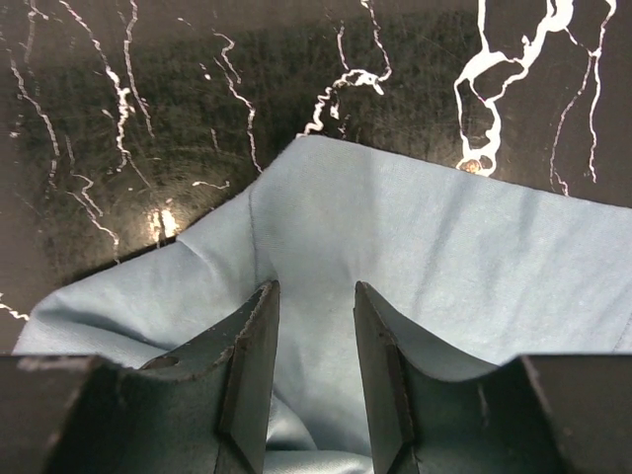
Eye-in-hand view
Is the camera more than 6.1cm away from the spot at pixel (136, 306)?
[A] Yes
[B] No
[A] Yes
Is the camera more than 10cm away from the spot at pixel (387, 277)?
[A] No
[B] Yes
[B] Yes
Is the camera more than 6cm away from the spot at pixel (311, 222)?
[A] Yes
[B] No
[A] Yes
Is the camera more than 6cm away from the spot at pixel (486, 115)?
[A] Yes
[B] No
[A] Yes
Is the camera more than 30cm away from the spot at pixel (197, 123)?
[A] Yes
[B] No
[B] No
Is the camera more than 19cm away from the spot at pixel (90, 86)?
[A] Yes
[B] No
[B] No
